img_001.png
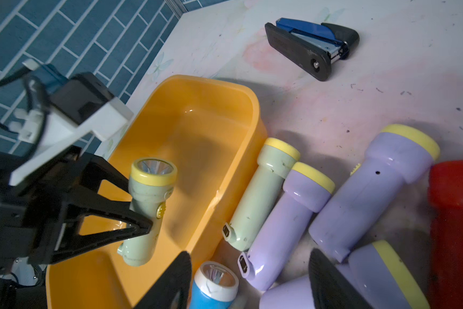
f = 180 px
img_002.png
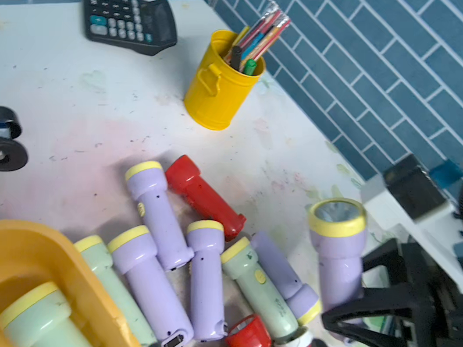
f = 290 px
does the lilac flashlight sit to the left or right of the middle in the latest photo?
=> right
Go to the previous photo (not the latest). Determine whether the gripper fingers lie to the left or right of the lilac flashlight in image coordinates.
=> left
